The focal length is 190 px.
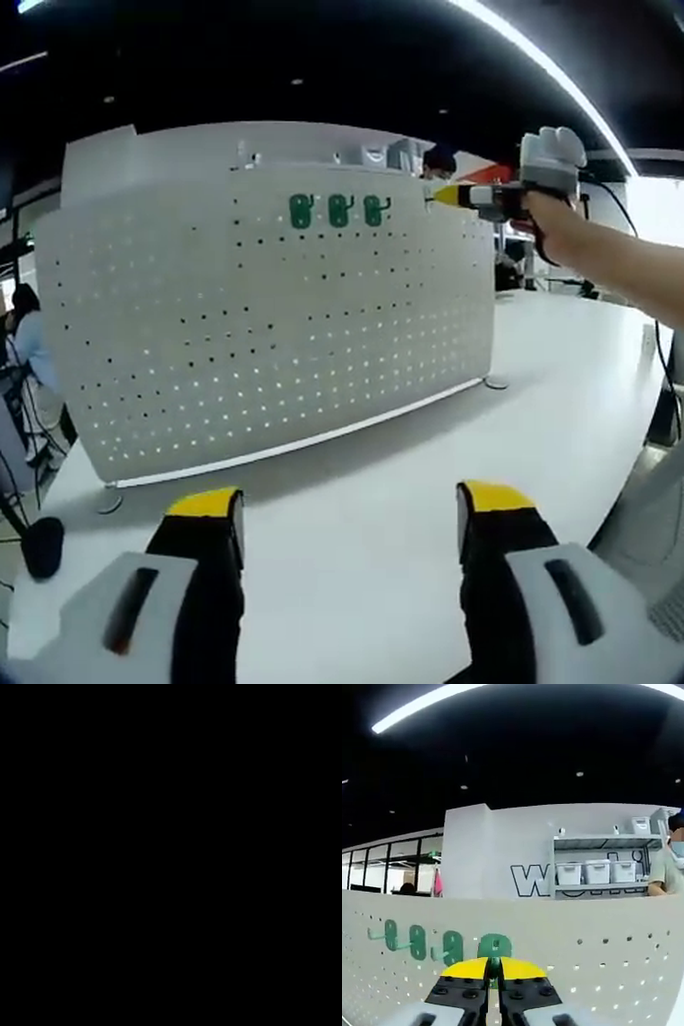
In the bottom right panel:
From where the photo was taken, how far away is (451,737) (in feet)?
6.08

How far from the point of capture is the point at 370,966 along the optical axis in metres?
0.20

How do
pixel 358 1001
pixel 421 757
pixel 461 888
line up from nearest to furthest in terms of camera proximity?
pixel 358 1001
pixel 421 757
pixel 461 888

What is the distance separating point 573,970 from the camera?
0.15 m

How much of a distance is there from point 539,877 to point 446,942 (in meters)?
2.57

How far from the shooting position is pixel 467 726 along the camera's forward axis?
1728mm

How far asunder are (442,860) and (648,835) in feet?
9.88

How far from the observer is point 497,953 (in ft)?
0.40

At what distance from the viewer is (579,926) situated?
0.16 m

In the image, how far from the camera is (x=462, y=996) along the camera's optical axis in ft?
0.18

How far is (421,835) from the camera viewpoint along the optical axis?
12.946 ft

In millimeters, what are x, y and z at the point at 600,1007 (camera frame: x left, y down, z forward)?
(-98, 152, 132)

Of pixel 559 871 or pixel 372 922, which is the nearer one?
pixel 372 922

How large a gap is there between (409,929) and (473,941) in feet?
0.29

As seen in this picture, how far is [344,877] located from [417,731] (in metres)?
5.24

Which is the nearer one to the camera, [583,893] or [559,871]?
[559,871]

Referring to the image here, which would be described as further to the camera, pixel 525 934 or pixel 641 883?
pixel 641 883

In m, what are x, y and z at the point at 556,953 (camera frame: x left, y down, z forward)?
(-0.043, 0.091, 0.157)

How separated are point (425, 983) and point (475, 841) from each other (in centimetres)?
272.1

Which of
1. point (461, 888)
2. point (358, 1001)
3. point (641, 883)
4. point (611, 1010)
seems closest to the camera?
point (611, 1010)

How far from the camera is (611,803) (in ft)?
8.91

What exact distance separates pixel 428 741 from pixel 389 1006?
8.143 feet

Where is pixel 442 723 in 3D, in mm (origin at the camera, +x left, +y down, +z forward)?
(732, -1491, 1635)
